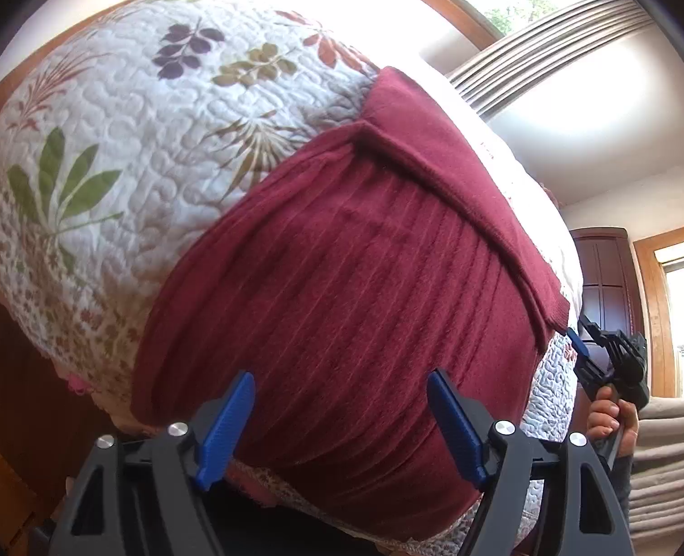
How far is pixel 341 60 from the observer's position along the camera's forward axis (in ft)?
0.829

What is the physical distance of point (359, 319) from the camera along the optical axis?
182 mm

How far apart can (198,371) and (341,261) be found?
0.120 m

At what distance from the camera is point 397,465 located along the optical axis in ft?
0.567

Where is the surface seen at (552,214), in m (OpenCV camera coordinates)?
(0.950, -0.306, 0.973)

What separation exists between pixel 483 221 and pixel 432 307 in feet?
0.388

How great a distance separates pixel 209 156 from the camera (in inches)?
6.53

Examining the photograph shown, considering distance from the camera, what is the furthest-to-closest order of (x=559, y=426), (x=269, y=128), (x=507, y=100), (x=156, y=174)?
(x=507, y=100)
(x=559, y=426)
(x=269, y=128)
(x=156, y=174)

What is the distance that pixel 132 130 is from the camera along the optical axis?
0.443 feet

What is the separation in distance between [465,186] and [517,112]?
5.598 feet

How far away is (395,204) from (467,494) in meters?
0.299

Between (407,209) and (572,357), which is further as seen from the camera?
(572,357)

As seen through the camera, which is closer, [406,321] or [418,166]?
[406,321]

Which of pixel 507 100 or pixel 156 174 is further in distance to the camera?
pixel 507 100

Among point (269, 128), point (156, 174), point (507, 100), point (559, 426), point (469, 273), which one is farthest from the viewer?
point (507, 100)

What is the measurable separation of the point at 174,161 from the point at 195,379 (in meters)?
0.149

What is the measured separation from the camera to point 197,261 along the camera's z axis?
0.511 feet

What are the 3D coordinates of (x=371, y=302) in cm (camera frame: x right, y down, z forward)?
(2.0, 1.6, 18.7)

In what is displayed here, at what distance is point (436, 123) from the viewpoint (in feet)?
0.911

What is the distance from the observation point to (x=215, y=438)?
6.7cm

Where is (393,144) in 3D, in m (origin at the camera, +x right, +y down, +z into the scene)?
(0.045, -0.119, 0.225)

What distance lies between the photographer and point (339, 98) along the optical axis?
0.232 m

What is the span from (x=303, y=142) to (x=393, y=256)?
0.377 feet
